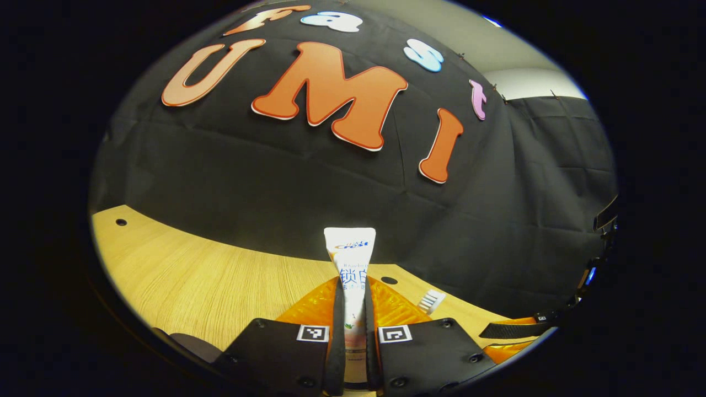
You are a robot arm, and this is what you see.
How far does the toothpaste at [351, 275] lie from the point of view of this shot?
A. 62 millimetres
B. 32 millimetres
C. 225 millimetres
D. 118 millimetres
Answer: D
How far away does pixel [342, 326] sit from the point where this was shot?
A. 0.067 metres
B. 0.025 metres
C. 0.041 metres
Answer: A
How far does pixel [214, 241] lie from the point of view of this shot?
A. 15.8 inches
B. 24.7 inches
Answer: A
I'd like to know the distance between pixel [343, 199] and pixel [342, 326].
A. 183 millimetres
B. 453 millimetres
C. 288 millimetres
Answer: B
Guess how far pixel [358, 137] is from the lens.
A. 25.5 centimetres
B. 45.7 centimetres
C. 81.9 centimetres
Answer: B
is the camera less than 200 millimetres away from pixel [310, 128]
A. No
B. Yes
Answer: A
